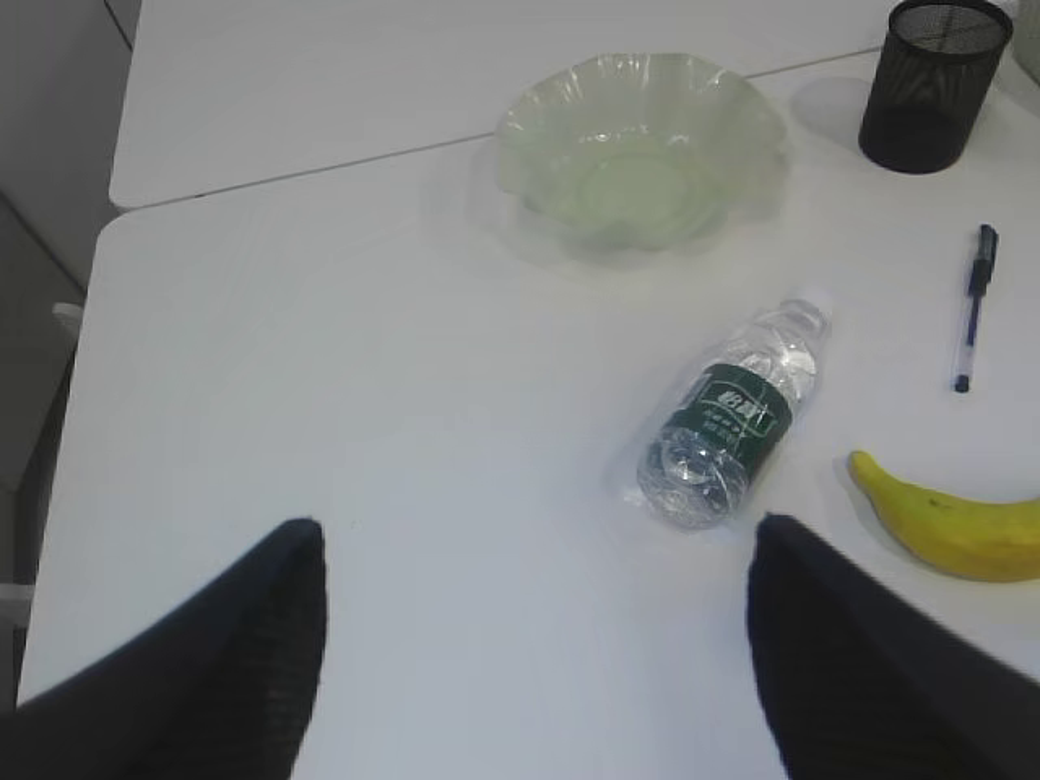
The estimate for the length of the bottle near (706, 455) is 17.7 centimetres.
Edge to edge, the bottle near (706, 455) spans 5.6 centimetres.
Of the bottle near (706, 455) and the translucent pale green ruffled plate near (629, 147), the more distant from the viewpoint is the translucent pale green ruffled plate.
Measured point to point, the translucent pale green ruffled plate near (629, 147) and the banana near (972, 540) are 40.4 centimetres apart.
